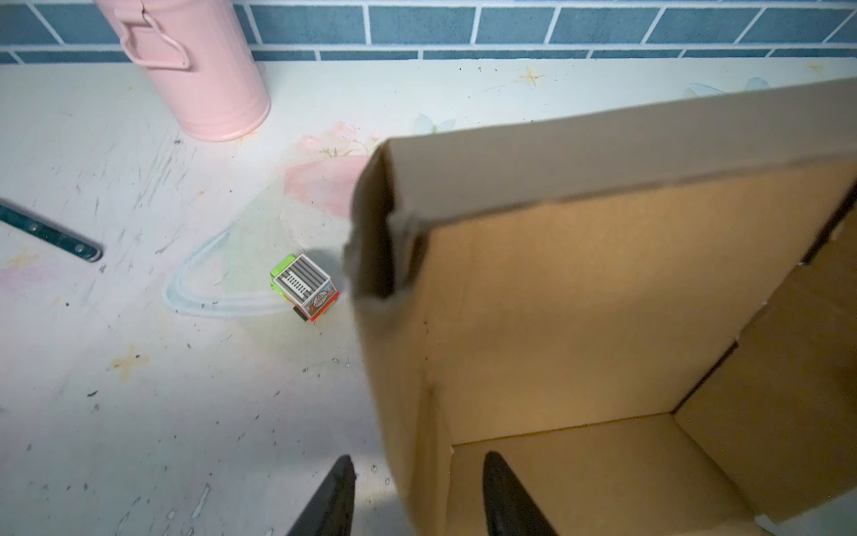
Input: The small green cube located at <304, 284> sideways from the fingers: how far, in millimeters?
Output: Should be 72 millimeters left.
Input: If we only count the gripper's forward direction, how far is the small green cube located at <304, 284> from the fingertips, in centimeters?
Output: Around 11.9 centimeters forward.
